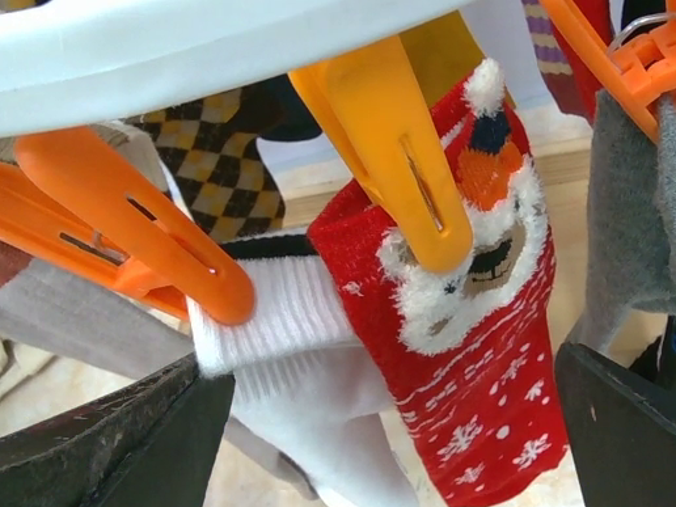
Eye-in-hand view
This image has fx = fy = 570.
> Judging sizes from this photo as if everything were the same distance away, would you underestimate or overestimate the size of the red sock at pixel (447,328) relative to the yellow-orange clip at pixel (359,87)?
Underestimate.
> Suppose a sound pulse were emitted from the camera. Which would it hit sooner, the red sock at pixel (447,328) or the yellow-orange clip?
The yellow-orange clip.
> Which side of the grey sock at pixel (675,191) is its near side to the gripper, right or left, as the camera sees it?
Left.
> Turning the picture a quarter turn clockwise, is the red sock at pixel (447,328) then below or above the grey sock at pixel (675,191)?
Above.
